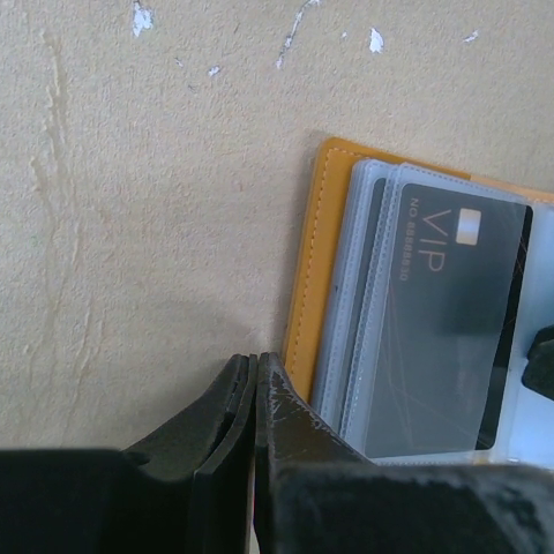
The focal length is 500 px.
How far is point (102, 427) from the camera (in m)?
0.141
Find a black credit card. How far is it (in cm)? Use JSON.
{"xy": [461, 237], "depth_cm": 15.6}
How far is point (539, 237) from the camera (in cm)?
16.7
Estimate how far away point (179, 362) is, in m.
0.147
